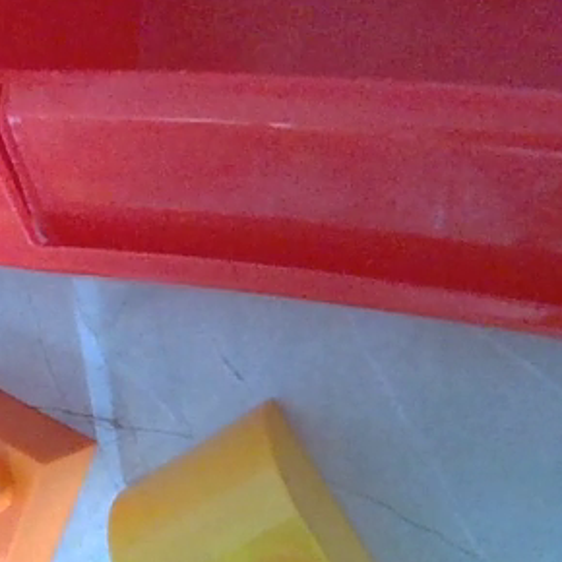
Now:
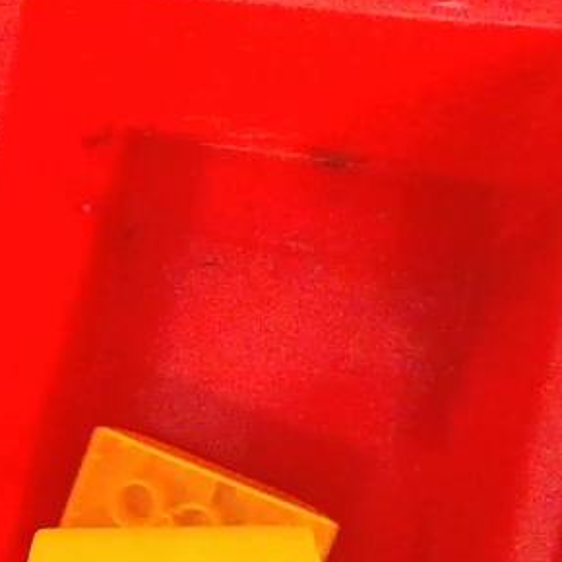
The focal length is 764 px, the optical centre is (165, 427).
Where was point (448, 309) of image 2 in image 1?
out of view
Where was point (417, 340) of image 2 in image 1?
out of view
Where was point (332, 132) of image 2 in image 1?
out of view
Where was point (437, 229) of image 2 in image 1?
out of view
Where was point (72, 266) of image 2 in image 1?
out of view
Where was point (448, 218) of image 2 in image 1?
out of view
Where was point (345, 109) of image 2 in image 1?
out of view
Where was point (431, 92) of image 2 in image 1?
out of view
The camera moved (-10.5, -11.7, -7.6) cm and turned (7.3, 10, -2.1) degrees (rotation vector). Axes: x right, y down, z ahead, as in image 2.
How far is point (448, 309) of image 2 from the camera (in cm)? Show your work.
Same point in image 1: out of view, so can't triangulate
Depth by eye ≈ 19.7 cm
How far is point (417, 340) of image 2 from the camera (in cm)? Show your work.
Same point in image 1: out of view, so can't triangulate
Depth by eye ≈ 20.0 cm
